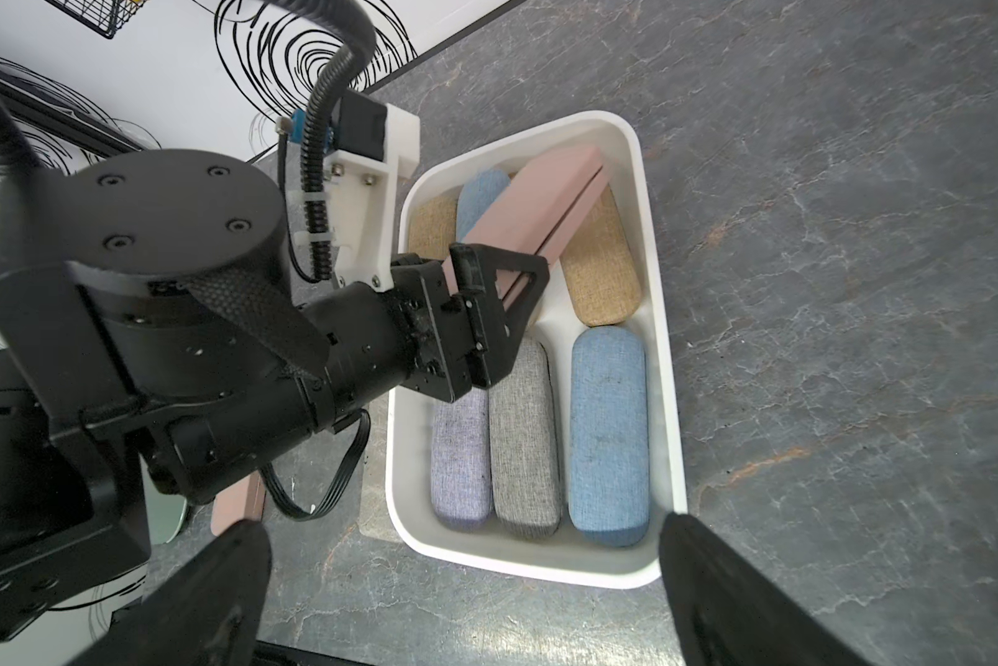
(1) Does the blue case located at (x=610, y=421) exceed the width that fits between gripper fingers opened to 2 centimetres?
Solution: yes
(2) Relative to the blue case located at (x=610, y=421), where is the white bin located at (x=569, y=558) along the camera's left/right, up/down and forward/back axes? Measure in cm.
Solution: 3.8 centimetres to the left / 9.0 centimetres down / 2.0 centimetres back
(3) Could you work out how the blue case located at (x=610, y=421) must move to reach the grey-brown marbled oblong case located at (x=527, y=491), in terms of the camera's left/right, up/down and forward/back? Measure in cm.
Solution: 6.3 centimetres to the left / 6.0 centimetres down / 1.8 centimetres forward
